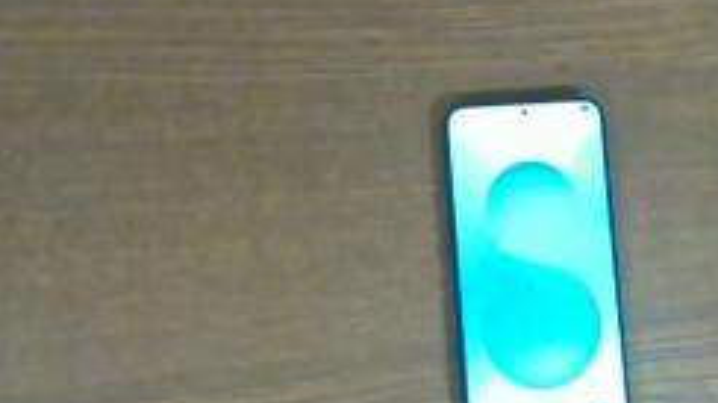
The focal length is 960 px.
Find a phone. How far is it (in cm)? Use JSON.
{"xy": [522, 145], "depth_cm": 44.3}
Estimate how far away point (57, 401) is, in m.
0.404
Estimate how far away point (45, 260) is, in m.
0.412
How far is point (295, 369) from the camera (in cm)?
42.2
